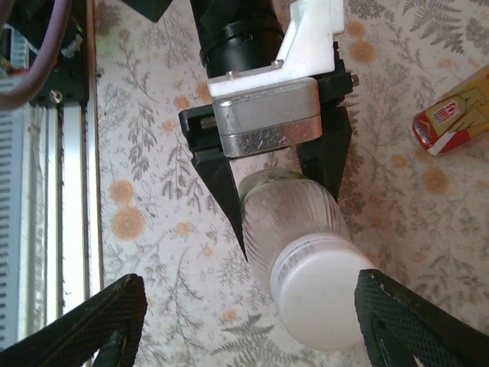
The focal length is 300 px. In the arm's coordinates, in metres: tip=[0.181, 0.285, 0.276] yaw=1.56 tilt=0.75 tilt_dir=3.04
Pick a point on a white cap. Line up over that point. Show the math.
White cap: at (315, 271)
Where the gripper would land: (230, 276)
Gap right in the picture ≈ 0.023 m
Gap up in the picture ≈ 0.003 m
Picture right, in the arm's axes = (cos(yaw), sin(yaw)) = (cos(1.56), sin(1.56)) = (0.011, 1.000)
Picture up, in the arm's axes = (-sin(yaw), cos(yaw)) = (-1.000, 0.011)
Move = gap right * picture right + gap up * picture up = 0.023 * (0.011, 1.000) + 0.003 * (-1.000, 0.011) = (-0.003, 0.023) m
Target = tip + move = (0.181, 0.285) + (-0.003, 0.023) = (0.178, 0.308) m
Length of the move = sqrt((-0.003)^2 + 0.023^2) = 0.023 m
Lined up before the move (within 0.02 m)? 0.023 >= 0.02, so no
